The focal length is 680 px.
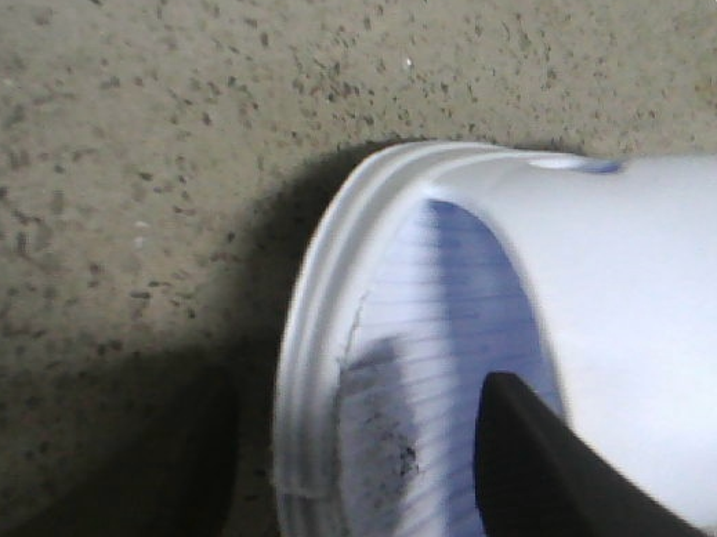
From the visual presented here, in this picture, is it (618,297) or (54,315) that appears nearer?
(54,315)

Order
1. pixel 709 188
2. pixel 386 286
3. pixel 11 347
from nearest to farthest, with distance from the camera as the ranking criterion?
pixel 11 347
pixel 386 286
pixel 709 188

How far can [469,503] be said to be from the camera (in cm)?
13.6

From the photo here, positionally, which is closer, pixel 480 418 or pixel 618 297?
pixel 480 418

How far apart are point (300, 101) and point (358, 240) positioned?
1.76 inches

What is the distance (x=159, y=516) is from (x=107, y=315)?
5.6 cm

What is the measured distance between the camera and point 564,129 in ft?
0.716

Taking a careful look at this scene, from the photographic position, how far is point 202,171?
13.5 centimetres

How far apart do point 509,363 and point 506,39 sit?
0.112 metres

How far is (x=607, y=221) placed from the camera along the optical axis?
14.8 cm

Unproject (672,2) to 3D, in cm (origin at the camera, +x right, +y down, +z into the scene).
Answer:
(13.2, -11.2, 28.1)

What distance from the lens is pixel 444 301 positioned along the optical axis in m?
0.140

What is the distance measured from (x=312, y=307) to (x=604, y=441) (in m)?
0.062

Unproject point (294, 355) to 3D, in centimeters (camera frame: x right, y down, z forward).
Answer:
(-1.1, 1.4, 11.4)

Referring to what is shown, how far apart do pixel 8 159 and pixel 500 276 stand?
3.66 inches

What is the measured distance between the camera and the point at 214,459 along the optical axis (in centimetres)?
9.5

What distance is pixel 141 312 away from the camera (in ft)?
0.408

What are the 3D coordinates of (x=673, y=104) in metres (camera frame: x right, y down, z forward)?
(0.126, -0.066, 0.270)

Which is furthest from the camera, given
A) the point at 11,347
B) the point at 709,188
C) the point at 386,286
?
the point at 709,188

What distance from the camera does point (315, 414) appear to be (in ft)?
0.362

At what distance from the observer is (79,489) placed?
3.03 inches
